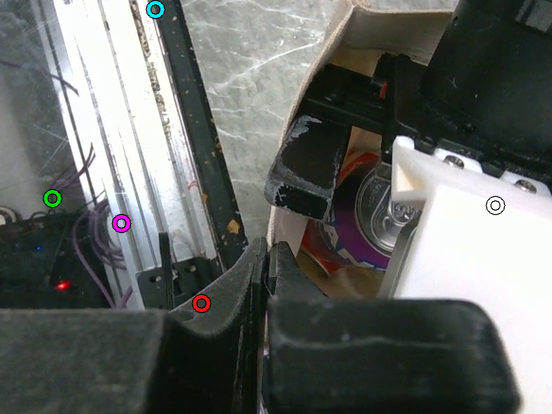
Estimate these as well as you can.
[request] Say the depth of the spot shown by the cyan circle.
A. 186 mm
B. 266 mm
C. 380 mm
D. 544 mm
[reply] C
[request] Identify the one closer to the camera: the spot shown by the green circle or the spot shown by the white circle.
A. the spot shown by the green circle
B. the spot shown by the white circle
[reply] B
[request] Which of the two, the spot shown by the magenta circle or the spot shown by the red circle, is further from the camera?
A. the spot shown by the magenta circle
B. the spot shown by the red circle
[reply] A
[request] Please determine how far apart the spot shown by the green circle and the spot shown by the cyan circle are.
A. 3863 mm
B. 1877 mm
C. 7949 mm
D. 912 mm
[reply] D
